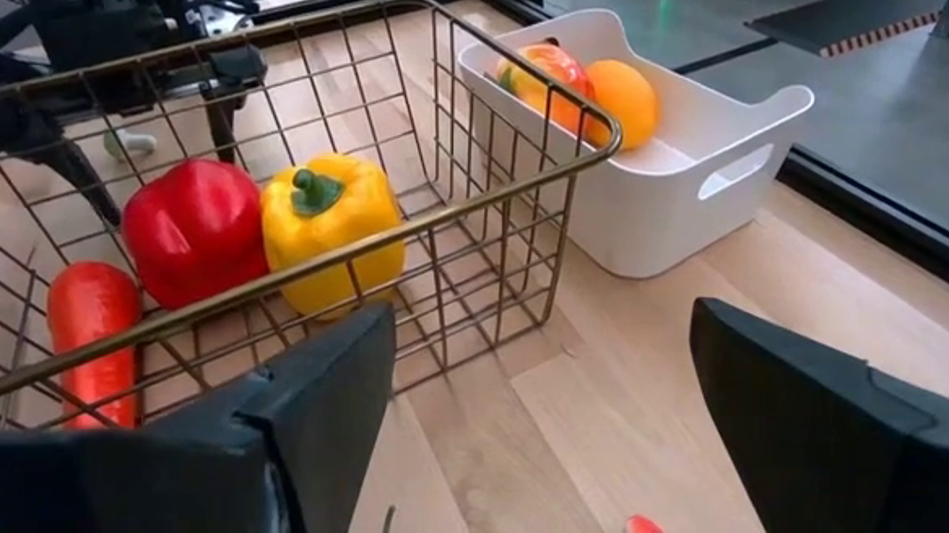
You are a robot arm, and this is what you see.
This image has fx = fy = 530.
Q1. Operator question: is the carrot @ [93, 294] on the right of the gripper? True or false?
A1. False.

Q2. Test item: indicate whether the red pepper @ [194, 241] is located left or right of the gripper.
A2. Left.

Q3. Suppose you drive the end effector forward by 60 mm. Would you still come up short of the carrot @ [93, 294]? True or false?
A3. True.

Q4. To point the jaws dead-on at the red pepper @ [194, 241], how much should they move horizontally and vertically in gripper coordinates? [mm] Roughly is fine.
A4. Left: 166 mm; down: 40 mm.

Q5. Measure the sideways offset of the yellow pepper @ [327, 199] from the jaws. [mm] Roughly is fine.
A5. Left: 93 mm.

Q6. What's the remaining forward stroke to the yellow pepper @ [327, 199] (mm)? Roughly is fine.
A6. 158 mm.

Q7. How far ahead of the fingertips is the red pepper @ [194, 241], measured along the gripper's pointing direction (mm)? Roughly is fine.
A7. 160 mm.

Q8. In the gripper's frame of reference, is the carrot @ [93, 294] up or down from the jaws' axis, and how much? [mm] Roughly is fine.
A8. Down: 67 mm.

